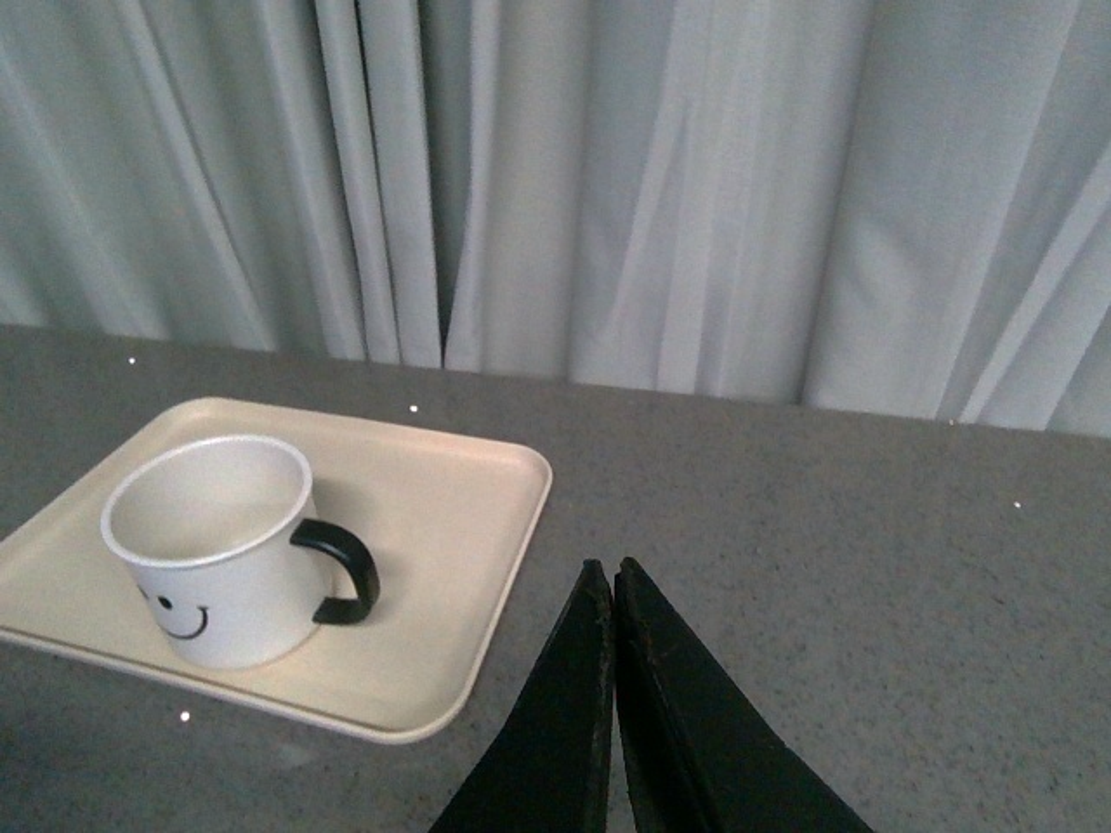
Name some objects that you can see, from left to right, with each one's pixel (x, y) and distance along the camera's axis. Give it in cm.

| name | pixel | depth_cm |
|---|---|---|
| white mug | [226, 552] | 29.0 |
| beige tray | [448, 521] | 44.3 |
| white curtain | [893, 205] | 43.0 |

